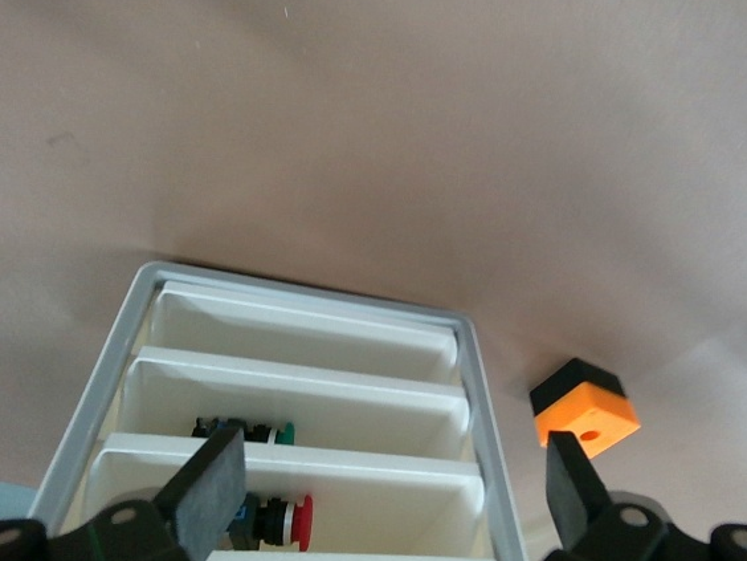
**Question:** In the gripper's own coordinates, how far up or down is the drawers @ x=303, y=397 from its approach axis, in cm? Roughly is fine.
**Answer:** down 6

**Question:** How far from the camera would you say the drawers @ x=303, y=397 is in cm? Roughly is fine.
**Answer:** 40

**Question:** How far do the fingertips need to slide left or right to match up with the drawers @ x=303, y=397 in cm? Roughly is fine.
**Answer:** left 9

